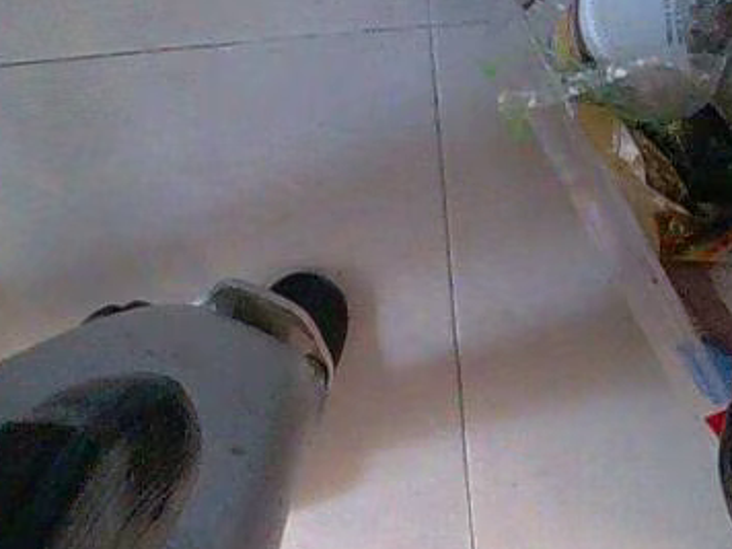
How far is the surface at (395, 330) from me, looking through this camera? around 24.8 in
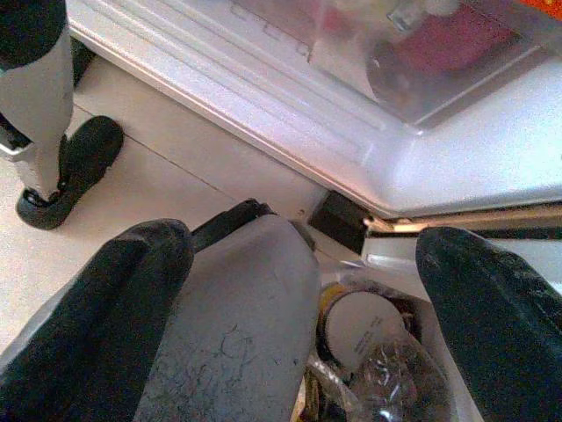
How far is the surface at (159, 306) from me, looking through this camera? around 3.3 in
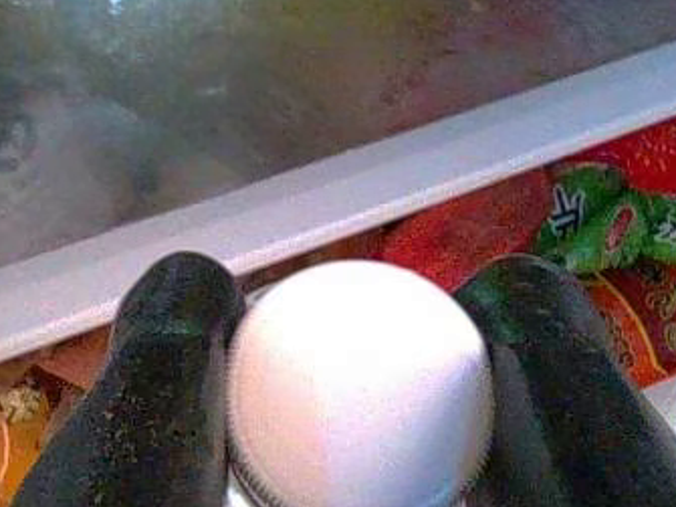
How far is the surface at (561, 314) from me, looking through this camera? around 3.4 in
